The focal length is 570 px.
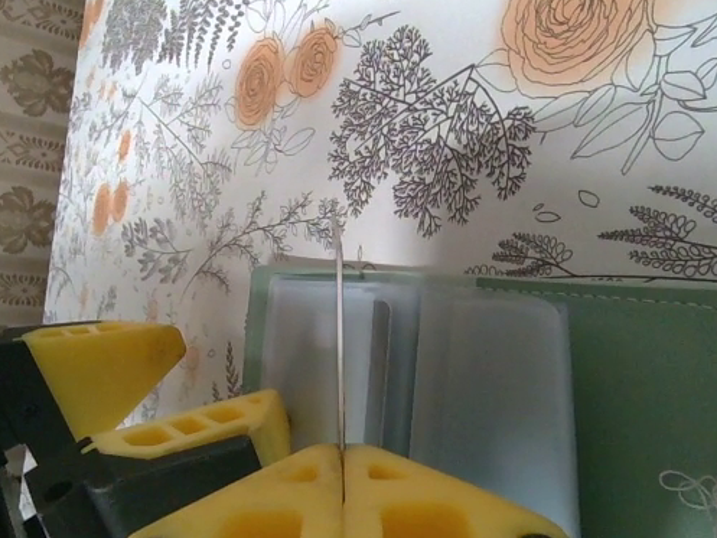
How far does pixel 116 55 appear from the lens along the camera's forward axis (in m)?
0.414

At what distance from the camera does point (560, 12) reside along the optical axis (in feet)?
0.439

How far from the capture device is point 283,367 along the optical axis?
0.181 metres

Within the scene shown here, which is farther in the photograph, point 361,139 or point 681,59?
point 361,139

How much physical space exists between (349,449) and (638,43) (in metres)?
0.101

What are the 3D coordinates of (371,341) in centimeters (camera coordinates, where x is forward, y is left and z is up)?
(14.5, -0.3, -1.8)

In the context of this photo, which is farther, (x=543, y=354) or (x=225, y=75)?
(x=225, y=75)

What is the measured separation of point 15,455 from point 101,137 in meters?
0.275

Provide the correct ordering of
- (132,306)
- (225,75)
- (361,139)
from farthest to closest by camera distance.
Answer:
(132,306)
(225,75)
(361,139)

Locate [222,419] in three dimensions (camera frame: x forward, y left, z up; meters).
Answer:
(0.158, 0.038, -0.042)

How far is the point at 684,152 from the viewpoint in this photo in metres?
0.110

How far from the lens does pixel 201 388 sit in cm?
25.4

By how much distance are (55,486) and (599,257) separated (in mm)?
128

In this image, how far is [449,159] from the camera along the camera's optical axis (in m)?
0.155

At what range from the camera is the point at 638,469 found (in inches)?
4.29

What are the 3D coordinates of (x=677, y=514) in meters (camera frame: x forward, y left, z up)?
(0.103, -0.057, -0.044)

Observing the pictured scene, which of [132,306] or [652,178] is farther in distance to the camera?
[132,306]

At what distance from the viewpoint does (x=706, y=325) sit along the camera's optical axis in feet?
0.337

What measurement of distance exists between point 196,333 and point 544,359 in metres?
0.185

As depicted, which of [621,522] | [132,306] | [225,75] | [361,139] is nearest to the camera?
[621,522]

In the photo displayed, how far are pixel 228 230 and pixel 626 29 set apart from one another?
0.175 m

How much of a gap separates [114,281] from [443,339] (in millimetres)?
289

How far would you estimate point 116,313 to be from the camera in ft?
1.160
